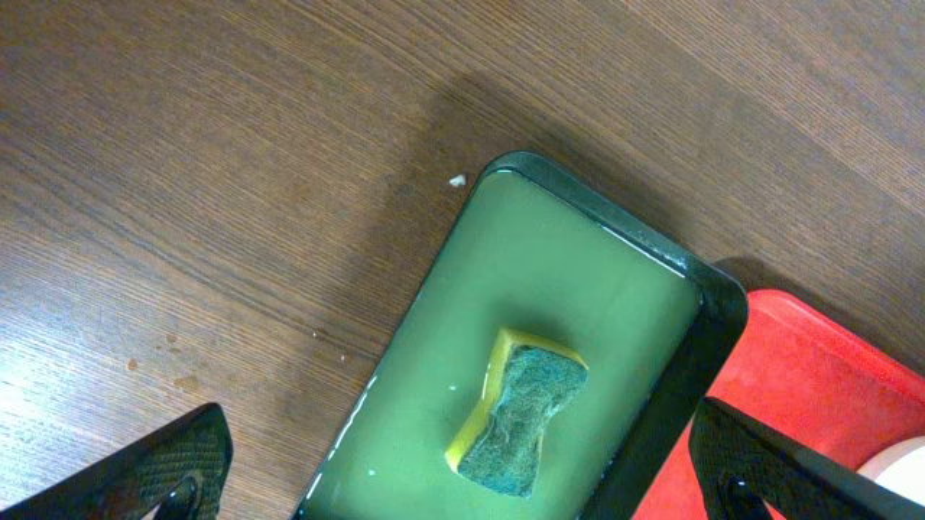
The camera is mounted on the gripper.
<question>From the camera's view, which way should the gripper move to get away from the sponge at [538, 370]: right or left?</question>
<answer>left</answer>
<question>Should a stitched panorama frame go on the left or right edge to reveal more space on the side of the gripper opposite the sponge at [538, 370]?</question>
<answer>left</answer>
